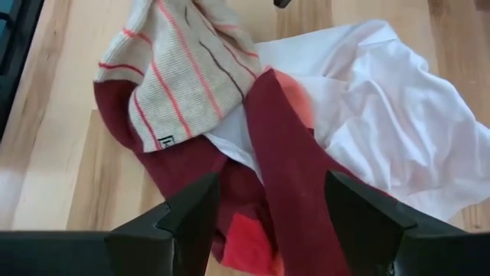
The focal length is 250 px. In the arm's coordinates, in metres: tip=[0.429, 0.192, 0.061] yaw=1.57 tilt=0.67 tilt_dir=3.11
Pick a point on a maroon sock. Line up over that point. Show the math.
Maroon sock: at (283, 176)
Where the gripper would land: (265, 190)
Error right in the image ≈ 0.010 m
Error up in the image ≈ 0.007 m
Image right, in the arm's axes = (cos(yaw), sin(yaw)) = (cos(1.57), sin(1.57)) = (0.001, 1.000)
Image up, in the arm's axes = (-sin(yaw), cos(yaw)) = (-1.000, 0.001)
Move = error right * image right + error up * image up = 0.010 * (0.001, 1.000) + 0.007 * (-1.000, 0.001) = (-0.007, 0.010) m
New position = tip + move = (0.429, 0.192) + (-0.007, 0.010) = (0.422, 0.202) m
Distance to move = sqrt((-0.007)^2 + 0.010^2) = 0.012 m
Lined up before the move (within 0.02 m)? 0.012 < 0.02, so yes
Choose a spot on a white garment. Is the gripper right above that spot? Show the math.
White garment: at (383, 131)
Where the gripper would land: (265, 190)
Error right in the image ≈ 0.067 m
Error up in the image ≈ 0.033 m
Image right, in the arm's axes = (cos(yaw), sin(yaw)) = (cos(1.57), sin(1.57)) = (0.001, 1.000)
Image up, in the arm's axes = (-sin(yaw), cos(yaw)) = (-1.000, 0.001)
Move = error right * image right + error up * image up = 0.067 * (0.001, 1.000) + 0.033 * (-1.000, 0.001) = (-0.033, 0.067) m
New position = tip + move = (0.429, 0.192) + (-0.033, 0.067) = (0.396, 0.259) m
Distance to move = sqrt((-0.033)^2 + 0.067^2) = 0.075 m
Lined up (within 0.02 m)? 0.075 >= 0.02, so no
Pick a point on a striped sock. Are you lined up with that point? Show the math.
Striped sock: at (176, 69)
Where the gripper would land: (265, 190)
Error right in the image ≈ -0.049 m
Error up in the image ≈ 0.058 m
Image right, in the arm's axes = (cos(yaw), sin(yaw)) = (cos(1.57), sin(1.57)) = (0.001, 1.000)
Image up, in the arm's axes = (-sin(yaw), cos(yaw)) = (-1.000, 0.001)
Move = error right * image right + error up * image up = -0.049 * (0.001, 1.000) + 0.058 * (-1.000, 0.001) = (-0.058, -0.049) m
New position = tip + move = (0.429, 0.192) + (-0.058, -0.049) = (0.371, 0.143) m
Distance to move = sqrt((-0.058)^2 + (-0.049)^2) = 0.076 m
Lined up (within 0.02 m)? 0.076 >= 0.02, so no
